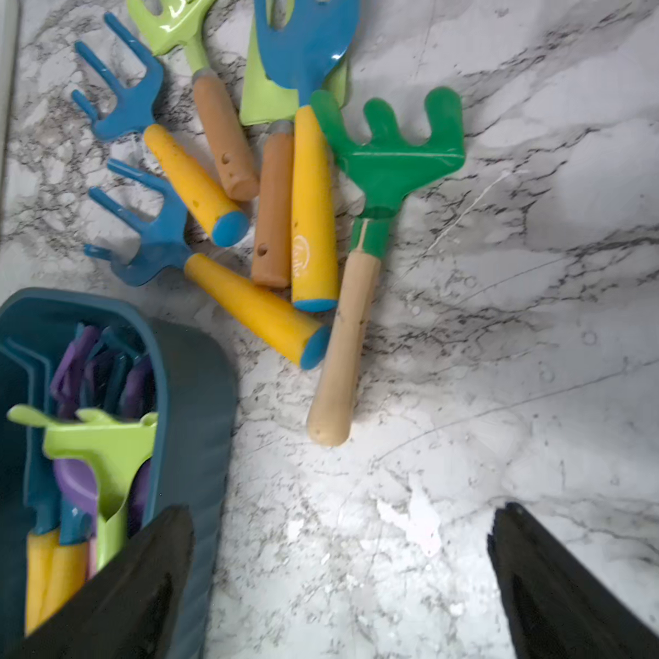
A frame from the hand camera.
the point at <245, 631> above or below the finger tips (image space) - below
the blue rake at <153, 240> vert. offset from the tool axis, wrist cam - up by 1.8 centimeters
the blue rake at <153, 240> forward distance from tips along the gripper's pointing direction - 19.4 centimeters
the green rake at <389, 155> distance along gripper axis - 13.9 centimeters
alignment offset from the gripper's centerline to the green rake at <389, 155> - right by 2.3 centimeters, up by 7.4 centimeters
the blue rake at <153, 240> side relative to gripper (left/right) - left
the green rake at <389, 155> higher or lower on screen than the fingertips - higher
